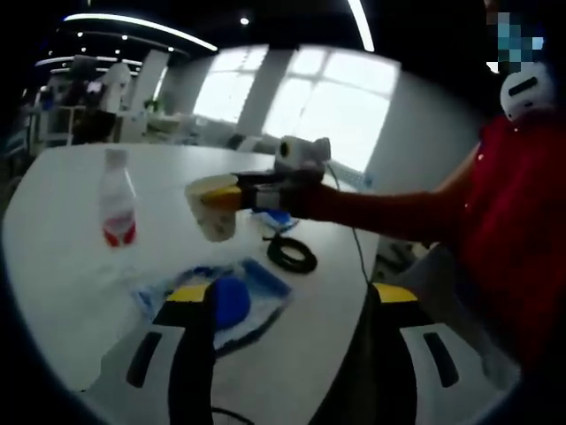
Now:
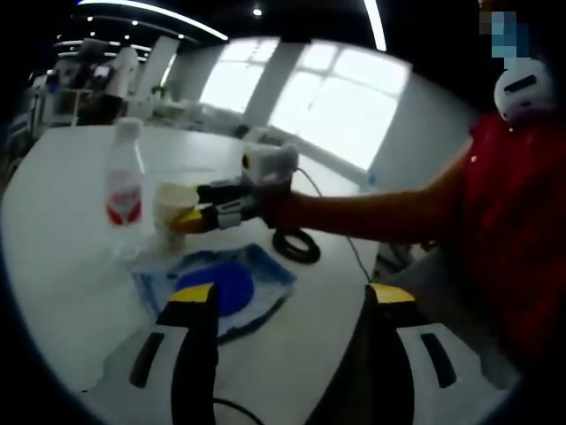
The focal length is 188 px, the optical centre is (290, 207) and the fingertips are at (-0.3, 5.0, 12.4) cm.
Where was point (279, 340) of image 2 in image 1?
[277, 350]
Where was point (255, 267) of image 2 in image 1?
[250, 281]
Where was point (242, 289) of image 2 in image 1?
[239, 302]
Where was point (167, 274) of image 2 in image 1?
[164, 290]
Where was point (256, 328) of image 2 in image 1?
[254, 340]
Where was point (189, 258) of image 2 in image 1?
[187, 274]
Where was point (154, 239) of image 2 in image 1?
[150, 259]
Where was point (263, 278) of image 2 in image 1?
[258, 291]
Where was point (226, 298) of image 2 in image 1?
[223, 311]
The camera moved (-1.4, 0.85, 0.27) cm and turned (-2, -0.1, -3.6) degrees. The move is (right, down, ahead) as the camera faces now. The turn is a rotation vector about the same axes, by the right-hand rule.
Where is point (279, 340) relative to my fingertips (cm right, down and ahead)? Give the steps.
In image 1: (277, 350)
Lens distortion: too large to triangulate
Estimated depth ≈ 18.6 cm
Right of the camera ≈ -1.3 cm
Down from the camera ≈ 16.0 cm
Offset = (right, down, depth) − fingertips = (-1.3, 16.0, 18.6) − (-0.3, 5.0, 12.4) = (-1.0, 11.0, 6.2) cm
Between the fingers? no
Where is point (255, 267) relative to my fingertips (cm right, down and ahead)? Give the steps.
In image 1: (250, 281)
Lens distortion: small
Without the rotation = (250, 281) rotated by (2, 0.1, 3.6) degrees = (247, 271)
Disparity in x = 247 − 255 = -8 px, too small to triangulate
Estimated depth ≈ 27.7 cm
Right of the camera ≈ -5.5 cm
Down from the camera ≈ 9.3 cm
Offset = (right, down, depth) − fingertips = (-5.5, 9.3, 27.7) − (-0.3, 5.0, 12.4) = (-5.2, 4.3, 15.3) cm
Between the fingers? no
